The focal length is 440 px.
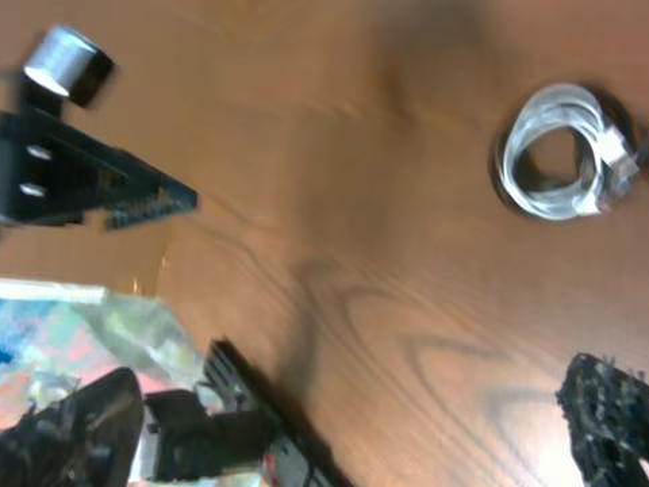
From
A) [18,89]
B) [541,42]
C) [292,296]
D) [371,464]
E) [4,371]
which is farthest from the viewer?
[4,371]

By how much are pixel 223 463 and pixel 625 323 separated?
1.335ft

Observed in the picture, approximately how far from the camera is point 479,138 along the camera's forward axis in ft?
1.265

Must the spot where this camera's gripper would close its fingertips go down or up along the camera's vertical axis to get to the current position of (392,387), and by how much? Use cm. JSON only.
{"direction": "down", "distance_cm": 10.5}

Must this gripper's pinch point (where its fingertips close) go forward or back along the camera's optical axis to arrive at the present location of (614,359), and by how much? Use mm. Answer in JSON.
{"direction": "forward", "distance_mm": 186}

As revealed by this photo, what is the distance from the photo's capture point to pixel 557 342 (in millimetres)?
310

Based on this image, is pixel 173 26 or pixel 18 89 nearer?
pixel 18 89

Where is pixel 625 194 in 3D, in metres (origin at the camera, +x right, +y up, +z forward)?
(0.205, 0.034, 0.289)

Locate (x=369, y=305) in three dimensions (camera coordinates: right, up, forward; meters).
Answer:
(0.048, -0.065, 0.464)

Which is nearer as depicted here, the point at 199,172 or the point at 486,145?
the point at 486,145

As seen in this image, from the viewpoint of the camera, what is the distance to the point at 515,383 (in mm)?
331

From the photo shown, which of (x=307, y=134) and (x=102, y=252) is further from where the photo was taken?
(x=102, y=252)

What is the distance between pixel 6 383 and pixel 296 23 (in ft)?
2.797

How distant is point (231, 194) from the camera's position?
758mm

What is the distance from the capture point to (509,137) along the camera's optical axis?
344 mm

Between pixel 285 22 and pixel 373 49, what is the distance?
249 millimetres

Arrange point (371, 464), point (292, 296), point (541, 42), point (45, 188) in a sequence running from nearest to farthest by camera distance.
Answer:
1. point (45, 188)
2. point (541, 42)
3. point (371, 464)
4. point (292, 296)

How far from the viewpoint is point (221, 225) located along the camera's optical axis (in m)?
0.775

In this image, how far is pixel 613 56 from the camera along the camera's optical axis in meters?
0.306

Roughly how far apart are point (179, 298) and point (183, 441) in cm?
46.3

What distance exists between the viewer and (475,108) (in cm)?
39.4

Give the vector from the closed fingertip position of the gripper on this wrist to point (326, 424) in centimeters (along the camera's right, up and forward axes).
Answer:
(-0.1, -16.8, 39.7)

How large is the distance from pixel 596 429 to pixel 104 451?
9.1cm

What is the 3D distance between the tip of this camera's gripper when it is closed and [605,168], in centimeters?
26.4

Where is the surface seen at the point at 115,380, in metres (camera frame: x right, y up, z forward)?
(-0.039, -0.026, 0.083)

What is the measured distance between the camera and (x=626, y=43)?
299 mm

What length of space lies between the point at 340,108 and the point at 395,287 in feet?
0.811
